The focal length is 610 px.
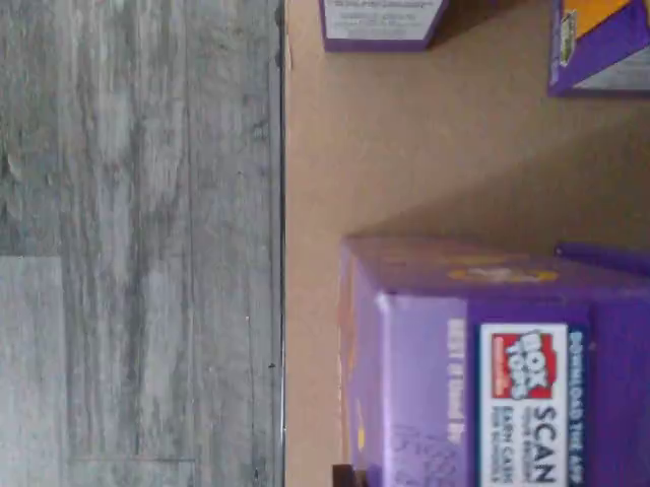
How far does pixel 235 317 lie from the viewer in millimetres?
367

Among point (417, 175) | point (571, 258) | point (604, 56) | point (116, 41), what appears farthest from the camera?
point (116, 41)

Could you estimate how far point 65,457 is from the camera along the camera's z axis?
373 millimetres

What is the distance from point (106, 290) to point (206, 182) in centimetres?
8.8

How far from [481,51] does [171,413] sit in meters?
0.267

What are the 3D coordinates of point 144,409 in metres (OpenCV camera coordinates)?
(-0.114, 0.093, 0.371)

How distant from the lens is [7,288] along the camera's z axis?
0.366m

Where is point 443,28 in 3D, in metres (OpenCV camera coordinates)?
(0.050, -0.104, 0.284)

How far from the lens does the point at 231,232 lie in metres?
0.363

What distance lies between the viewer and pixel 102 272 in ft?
1.197

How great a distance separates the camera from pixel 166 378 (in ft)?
1.213

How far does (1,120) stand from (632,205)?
1.129ft

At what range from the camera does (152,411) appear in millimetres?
371

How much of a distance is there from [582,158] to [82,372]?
0.989 feet

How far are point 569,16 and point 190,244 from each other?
0.760 feet

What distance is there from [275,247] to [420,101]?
12.7 centimetres

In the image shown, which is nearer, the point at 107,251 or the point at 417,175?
the point at 417,175

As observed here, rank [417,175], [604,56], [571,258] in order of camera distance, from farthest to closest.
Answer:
[417,175] > [571,258] > [604,56]

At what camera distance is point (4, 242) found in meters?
0.364

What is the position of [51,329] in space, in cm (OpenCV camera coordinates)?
(-16.8, 4.4, 36.7)

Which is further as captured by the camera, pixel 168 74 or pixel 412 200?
pixel 168 74

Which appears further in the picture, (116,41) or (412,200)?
(116,41)

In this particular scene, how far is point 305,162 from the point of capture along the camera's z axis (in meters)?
0.291
